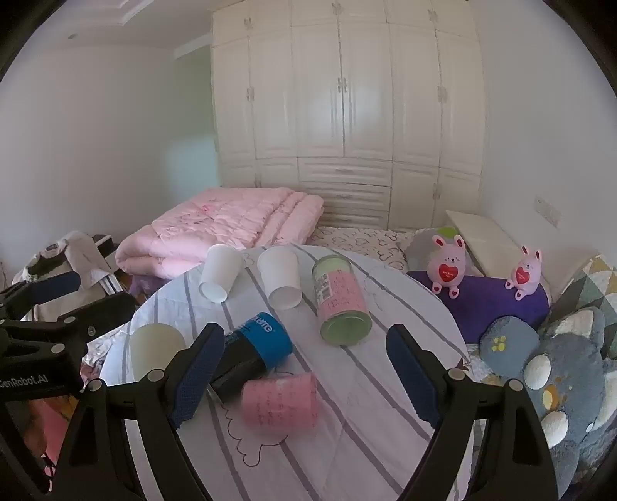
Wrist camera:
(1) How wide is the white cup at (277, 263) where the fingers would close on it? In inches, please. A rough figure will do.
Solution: About 2 in across.
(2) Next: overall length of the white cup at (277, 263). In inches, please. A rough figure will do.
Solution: 4 in.
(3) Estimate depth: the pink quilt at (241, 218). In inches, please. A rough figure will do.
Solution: 46 in.
